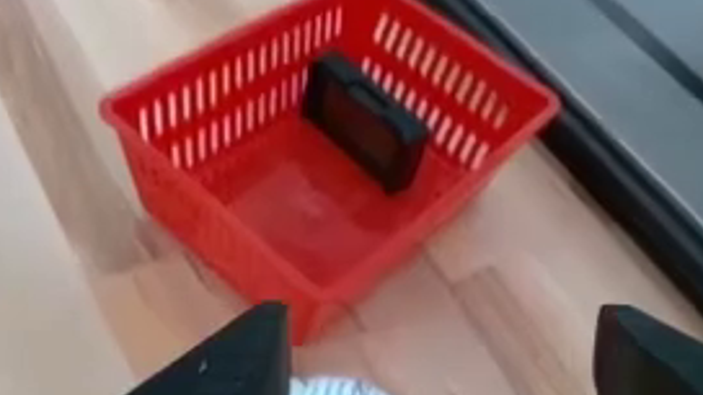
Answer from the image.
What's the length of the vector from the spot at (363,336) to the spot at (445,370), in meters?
0.034 m
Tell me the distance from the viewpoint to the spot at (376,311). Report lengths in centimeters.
33.3 cm
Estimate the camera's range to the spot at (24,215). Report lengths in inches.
12.9 in
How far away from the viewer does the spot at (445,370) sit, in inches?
12.6 in
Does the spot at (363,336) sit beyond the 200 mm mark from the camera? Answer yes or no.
yes
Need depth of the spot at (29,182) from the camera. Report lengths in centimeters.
33.9 cm
